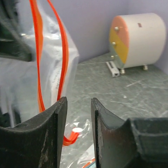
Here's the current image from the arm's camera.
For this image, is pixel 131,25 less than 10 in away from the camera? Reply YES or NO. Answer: NO
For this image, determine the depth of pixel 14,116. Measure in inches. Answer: 22.1
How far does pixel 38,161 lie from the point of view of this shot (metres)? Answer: 0.063
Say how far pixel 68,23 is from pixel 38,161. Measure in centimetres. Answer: 67.2
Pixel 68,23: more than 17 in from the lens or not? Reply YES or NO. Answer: YES
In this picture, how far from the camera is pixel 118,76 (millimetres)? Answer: 693
